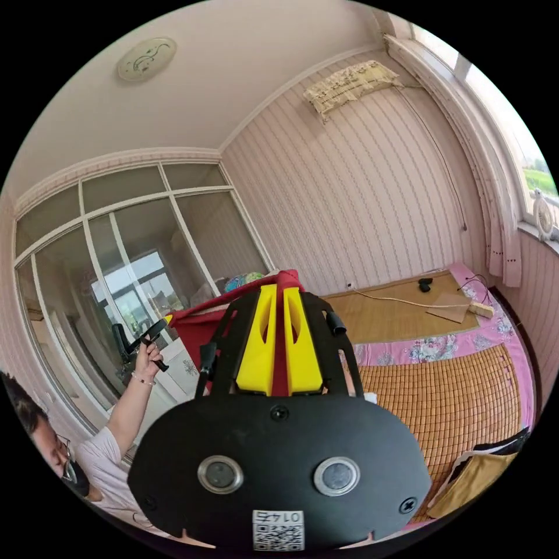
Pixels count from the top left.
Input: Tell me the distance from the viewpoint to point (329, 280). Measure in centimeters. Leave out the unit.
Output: 223.0
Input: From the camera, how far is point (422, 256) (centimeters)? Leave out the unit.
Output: 144.9
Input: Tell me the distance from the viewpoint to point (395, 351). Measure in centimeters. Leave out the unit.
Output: 97.5
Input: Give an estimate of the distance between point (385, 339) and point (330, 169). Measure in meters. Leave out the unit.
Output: 1.817
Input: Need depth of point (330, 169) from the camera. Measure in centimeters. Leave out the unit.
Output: 153.1
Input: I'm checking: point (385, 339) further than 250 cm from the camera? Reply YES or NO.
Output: NO
